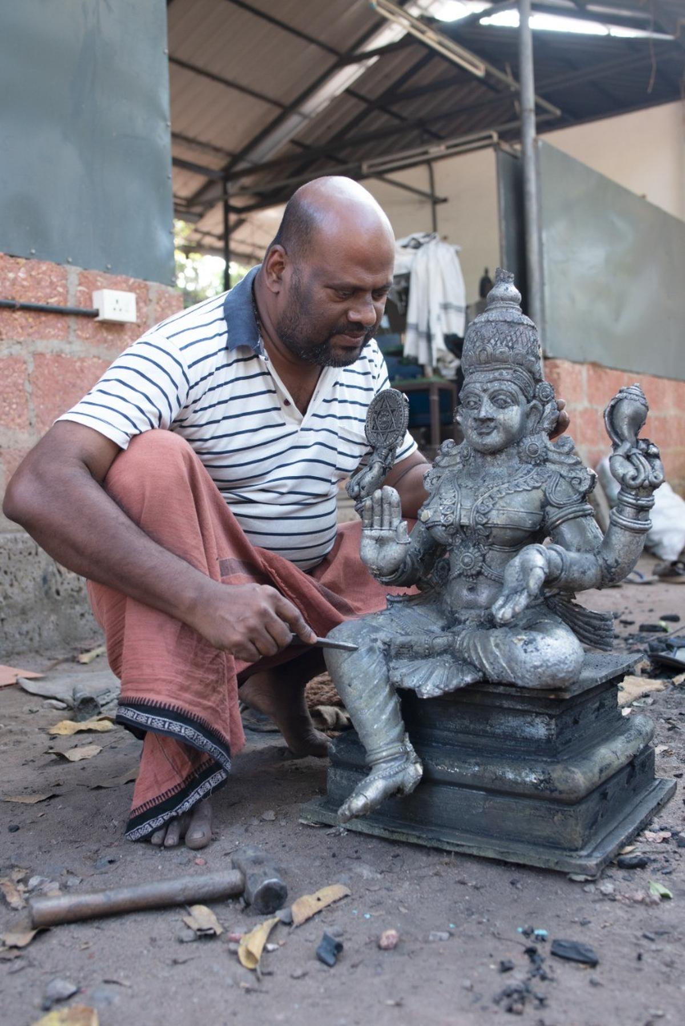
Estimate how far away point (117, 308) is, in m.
4.37
